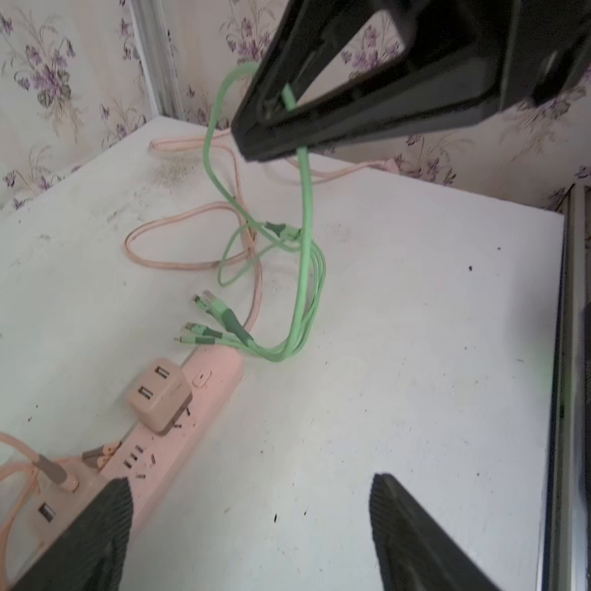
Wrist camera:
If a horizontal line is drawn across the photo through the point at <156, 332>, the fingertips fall below it.
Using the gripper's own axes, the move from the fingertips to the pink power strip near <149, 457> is 81 millimetres left, 135 millimetres down and 124 millimetres forward.
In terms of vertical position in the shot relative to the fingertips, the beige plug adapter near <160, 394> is further up.
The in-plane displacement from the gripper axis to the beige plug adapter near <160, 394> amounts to 69 millimetres left and 82 millimetres down.
